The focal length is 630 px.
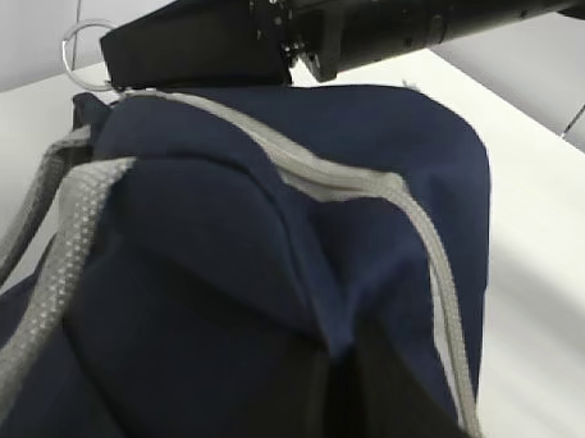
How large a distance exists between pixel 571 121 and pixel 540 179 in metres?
0.150

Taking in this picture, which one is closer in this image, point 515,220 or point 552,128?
point 515,220

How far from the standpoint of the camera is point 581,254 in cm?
55.0

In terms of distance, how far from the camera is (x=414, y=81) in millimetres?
695

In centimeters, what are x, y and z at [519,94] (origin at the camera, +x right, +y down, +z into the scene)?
(27.6, -15.2, 75.4)

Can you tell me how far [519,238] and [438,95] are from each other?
217 millimetres

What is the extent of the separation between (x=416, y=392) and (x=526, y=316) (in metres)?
0.417

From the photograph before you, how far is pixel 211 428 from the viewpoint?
0.125 metres

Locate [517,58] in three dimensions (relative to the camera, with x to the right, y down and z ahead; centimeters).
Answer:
(26.9, -19.2, 73.9)

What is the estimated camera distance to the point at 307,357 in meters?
0.098

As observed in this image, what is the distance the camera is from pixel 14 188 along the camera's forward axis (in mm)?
426

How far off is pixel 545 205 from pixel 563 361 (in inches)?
7.47

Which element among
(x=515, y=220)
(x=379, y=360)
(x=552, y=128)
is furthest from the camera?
(x=552, y=128)

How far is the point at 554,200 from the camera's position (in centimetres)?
60.1

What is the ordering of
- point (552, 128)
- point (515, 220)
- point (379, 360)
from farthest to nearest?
point (552, 128)
point (515, 220)
point (379, 360)

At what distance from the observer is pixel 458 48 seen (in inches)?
30.82

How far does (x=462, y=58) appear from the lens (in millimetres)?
782

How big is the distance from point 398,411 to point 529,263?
47.4 cm

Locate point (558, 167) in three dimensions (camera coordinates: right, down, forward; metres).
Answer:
(0.281, -0.055, 0.652)

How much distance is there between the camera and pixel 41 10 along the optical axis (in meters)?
0.487

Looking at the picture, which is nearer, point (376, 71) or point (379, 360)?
point (379, 360)
